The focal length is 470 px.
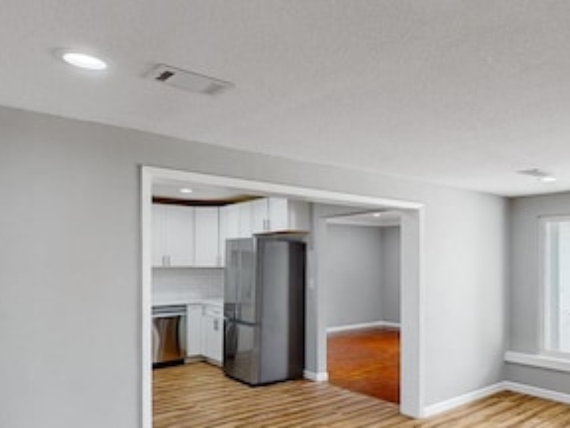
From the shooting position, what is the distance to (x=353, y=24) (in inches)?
62.0

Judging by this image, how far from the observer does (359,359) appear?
7008 mm

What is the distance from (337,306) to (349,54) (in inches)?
336

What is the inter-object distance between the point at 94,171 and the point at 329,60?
1652mm

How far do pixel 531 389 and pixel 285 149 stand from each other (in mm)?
3871

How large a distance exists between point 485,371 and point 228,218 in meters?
4.03

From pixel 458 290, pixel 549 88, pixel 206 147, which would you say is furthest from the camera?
pixel 458 290

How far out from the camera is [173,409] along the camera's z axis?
4.89 metres

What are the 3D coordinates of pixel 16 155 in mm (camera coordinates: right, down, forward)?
(-1302, -271, 2781)

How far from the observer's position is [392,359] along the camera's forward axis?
6908mm

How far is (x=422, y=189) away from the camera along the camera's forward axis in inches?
173

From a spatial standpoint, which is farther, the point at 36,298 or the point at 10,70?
the point at 36,298

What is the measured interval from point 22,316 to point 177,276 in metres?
4.83

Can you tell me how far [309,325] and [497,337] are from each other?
2347mm

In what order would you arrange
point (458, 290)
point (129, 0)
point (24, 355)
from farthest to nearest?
point (458, 290), point (24, 355), point (129, 0)

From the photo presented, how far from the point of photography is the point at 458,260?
461 cm

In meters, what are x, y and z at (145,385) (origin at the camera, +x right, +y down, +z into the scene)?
(-0.79, 1.04, 2.95)

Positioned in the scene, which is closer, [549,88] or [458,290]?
[549,88]

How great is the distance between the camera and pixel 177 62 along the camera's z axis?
6.65ft

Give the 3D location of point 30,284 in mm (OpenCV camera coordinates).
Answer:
(-1258, 387, 2739)

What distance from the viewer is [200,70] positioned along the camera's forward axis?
209 centimetres

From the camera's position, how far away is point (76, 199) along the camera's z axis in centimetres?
289

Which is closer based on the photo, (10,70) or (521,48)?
(521,48)
